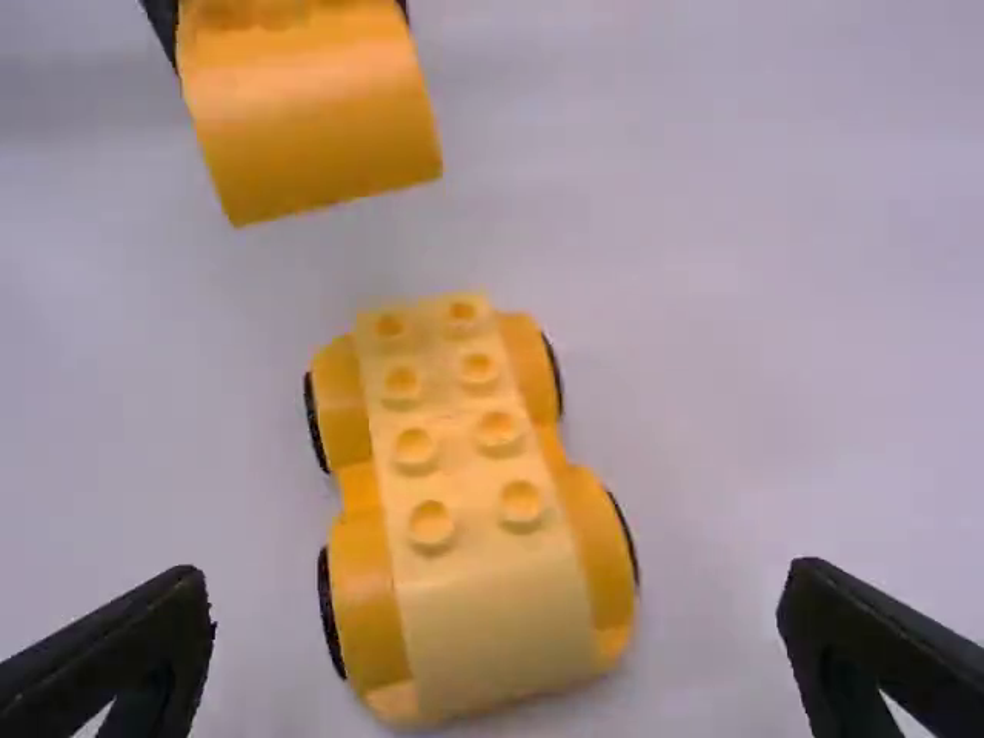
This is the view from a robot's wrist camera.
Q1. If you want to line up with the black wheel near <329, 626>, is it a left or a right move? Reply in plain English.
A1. Left, no doubt.

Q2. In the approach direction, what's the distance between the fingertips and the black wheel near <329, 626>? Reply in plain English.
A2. Approx. 0.3 inches.

